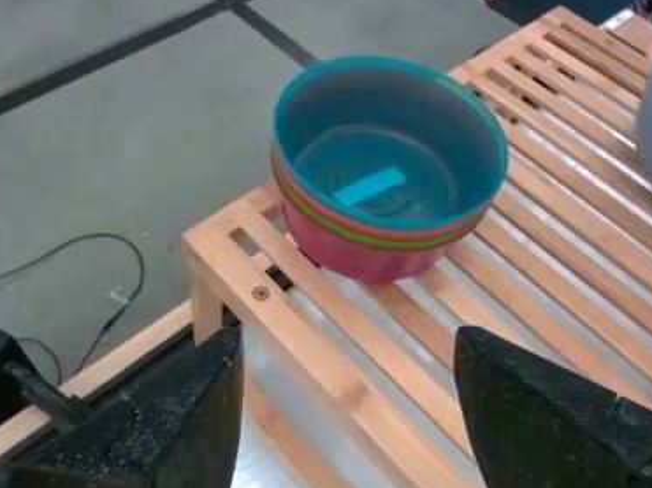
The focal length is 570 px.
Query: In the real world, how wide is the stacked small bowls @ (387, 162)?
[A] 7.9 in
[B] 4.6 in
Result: B
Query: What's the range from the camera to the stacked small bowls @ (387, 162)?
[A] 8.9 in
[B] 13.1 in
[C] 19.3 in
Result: B
